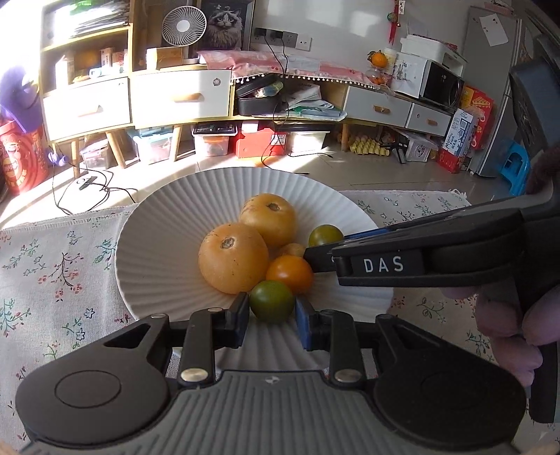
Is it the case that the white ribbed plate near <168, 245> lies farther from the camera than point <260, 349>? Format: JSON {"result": true}
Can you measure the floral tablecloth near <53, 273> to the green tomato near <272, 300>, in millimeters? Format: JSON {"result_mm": 195}
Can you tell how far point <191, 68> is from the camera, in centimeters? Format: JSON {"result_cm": 75.9}
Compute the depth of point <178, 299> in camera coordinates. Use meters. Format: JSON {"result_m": 0.158}
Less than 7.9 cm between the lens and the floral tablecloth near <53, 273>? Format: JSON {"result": false}
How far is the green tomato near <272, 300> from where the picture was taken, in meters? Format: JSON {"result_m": 0.142}
